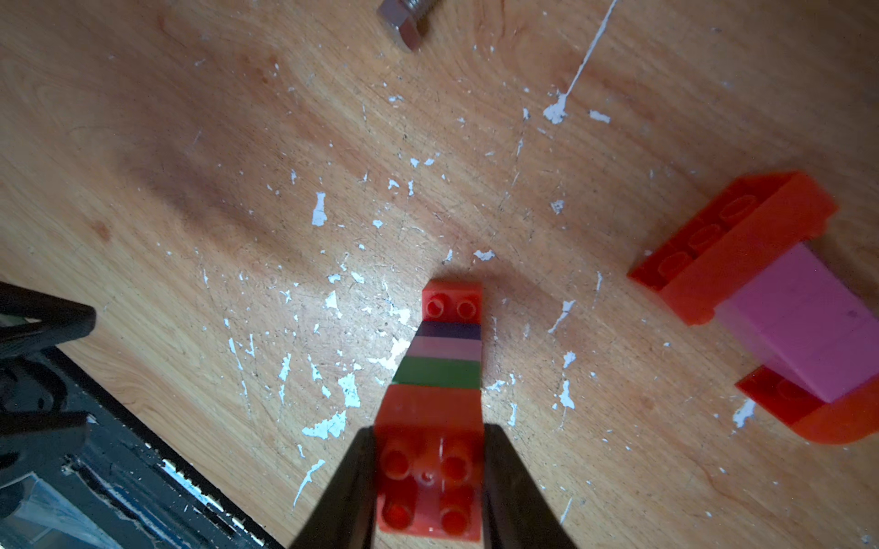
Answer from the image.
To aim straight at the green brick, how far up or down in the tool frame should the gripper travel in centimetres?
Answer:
0.6 cm up.
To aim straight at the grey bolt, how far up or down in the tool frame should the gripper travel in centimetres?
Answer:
12.0 cm up.
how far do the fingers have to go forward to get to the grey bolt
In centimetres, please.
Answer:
11.3 cm.
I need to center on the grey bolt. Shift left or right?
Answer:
Left.
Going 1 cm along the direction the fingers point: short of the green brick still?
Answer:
Yes.
